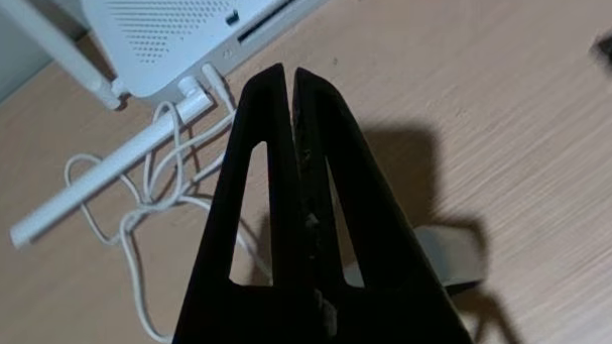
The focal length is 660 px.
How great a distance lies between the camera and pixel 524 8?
0.397 m

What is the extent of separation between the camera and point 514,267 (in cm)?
35.9

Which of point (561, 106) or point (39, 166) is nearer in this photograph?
point (561, 106)

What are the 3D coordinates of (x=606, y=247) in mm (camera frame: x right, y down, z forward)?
(148, 37, 348)

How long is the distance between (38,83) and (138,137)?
5.25 inches

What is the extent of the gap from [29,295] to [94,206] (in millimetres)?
78

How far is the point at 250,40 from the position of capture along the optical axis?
0.437 m

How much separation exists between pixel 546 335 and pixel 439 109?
0.440 feet

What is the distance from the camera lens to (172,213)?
433 mm

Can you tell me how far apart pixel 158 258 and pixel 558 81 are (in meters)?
0.264

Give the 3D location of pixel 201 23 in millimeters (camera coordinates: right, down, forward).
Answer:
(-71, -100, 432)

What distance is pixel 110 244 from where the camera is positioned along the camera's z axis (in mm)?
443

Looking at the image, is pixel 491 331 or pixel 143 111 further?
pixel 143 111

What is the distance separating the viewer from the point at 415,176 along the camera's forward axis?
0.390m

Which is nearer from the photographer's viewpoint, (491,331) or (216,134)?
(491,331)

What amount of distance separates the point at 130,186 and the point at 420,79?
206 millimetres

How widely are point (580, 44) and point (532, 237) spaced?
0.113 m

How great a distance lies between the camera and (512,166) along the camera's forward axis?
374mm

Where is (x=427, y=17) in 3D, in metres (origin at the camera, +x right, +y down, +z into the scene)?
(0.076, -0.097, 0.416)

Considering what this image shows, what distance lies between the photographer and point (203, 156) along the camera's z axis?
43.8cm

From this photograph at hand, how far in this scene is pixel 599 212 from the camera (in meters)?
0.354
